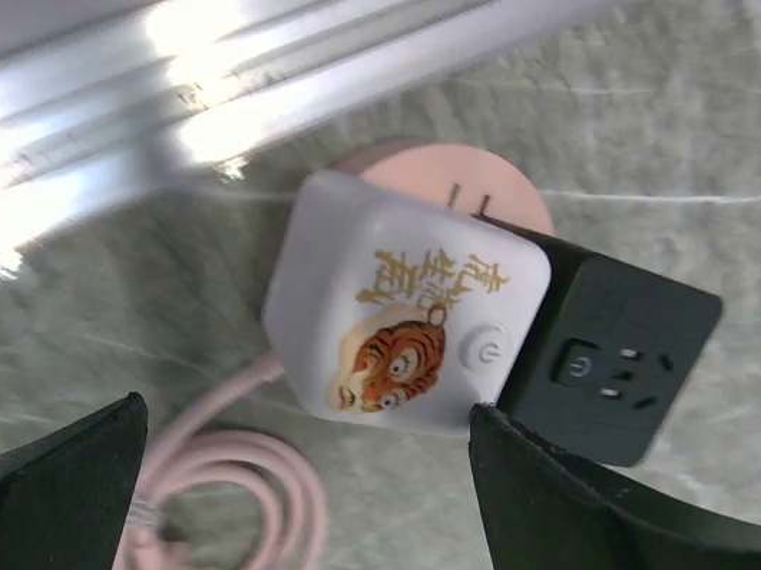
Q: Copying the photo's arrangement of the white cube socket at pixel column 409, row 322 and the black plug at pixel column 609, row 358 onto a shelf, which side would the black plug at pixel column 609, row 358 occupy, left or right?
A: right
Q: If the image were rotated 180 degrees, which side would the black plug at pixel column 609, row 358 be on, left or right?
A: left
